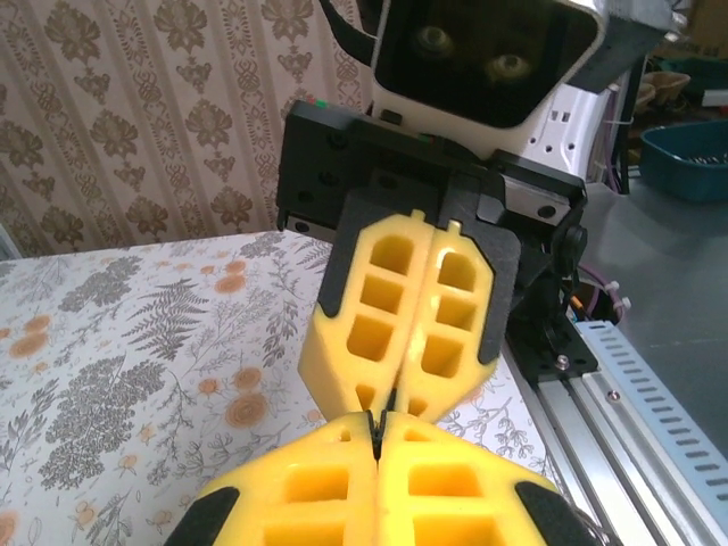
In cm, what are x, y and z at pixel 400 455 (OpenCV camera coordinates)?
(0.5, 3.0, 7.3)

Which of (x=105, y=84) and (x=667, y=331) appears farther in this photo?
(x=105, y=84)

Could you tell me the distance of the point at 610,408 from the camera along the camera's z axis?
1.264 ft

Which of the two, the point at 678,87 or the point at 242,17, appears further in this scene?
the point at 678,87

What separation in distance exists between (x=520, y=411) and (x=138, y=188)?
2.111 feet

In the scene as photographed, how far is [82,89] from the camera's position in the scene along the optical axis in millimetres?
613

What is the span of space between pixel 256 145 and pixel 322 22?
0.198m

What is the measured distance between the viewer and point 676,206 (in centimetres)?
66.1

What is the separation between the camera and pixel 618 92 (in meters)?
0.657

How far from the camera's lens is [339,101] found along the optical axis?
65.1 centimetres

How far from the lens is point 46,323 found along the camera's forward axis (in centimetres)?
54.7

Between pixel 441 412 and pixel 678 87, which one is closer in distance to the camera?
pixel 441 412

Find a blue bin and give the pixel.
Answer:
(688, 158)

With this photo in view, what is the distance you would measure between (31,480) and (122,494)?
0.088 m

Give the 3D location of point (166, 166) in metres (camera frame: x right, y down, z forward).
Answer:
(-0.313, -0.166, 0.684)

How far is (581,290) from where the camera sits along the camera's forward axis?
1.715 ft

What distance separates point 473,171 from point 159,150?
25.80 inches

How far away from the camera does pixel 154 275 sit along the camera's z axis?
2.030 feet
